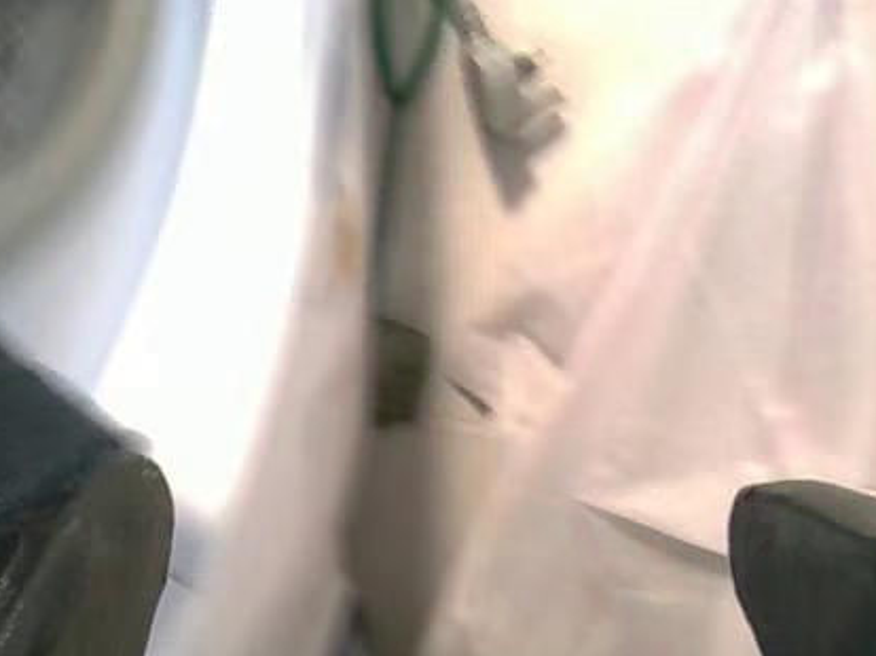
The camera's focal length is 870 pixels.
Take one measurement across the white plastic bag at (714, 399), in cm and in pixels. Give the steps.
Real span: about 20.4 cm
Edge pixels: (480, 362), (871, 425)
Apparent span = sqrt((871 - 480)^2 + (425 - 362)^2) = 396 px
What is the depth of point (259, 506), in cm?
31.0
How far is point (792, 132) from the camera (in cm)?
37.2
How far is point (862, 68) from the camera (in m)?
0.35
